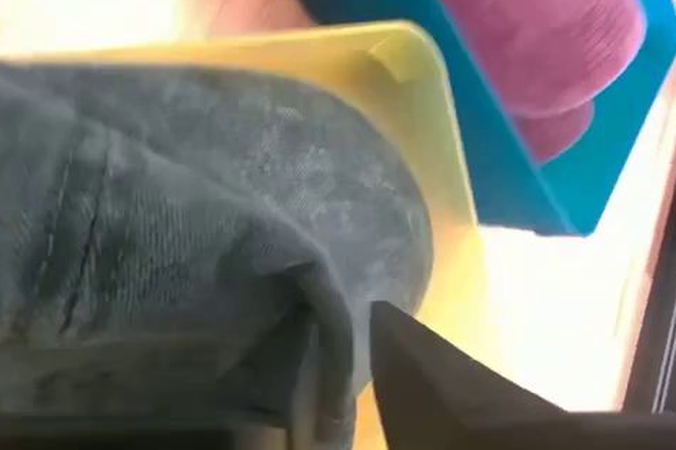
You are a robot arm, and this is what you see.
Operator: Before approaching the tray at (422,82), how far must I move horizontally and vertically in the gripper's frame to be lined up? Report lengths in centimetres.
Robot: 3.0 centimetres to the right and 5.1 centimetres up
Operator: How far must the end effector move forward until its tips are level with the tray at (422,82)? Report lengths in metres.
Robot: 0.072 metres
